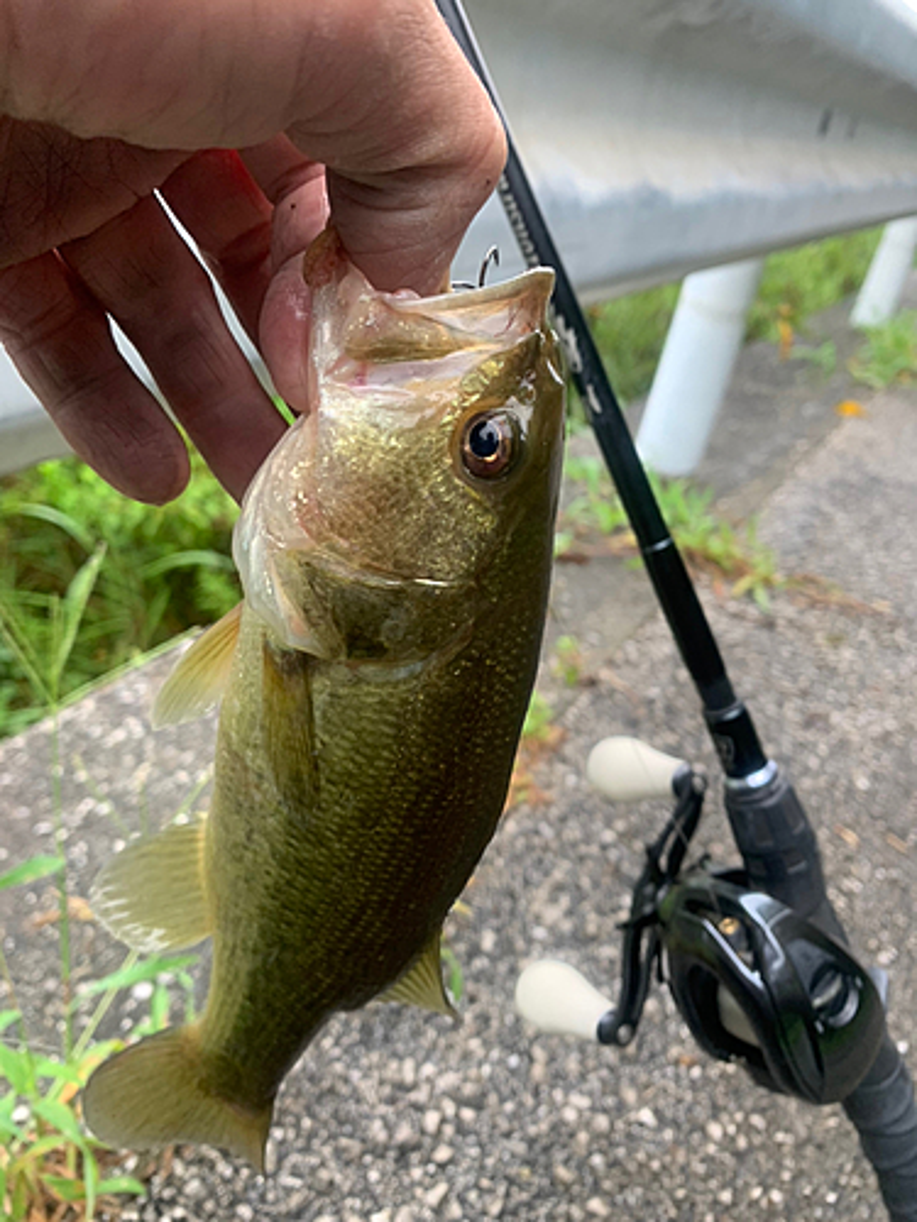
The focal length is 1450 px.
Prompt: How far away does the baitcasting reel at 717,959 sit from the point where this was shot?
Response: 39.5 centimeters

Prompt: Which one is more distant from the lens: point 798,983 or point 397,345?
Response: point 798,983

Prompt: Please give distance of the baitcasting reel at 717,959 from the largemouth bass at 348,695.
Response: 13.5 centimeters

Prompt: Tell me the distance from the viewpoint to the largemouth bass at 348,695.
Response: 33.7 centimeters

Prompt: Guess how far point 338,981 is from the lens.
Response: 35.4 centimeters

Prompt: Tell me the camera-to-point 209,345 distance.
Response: 39.4 centimeters

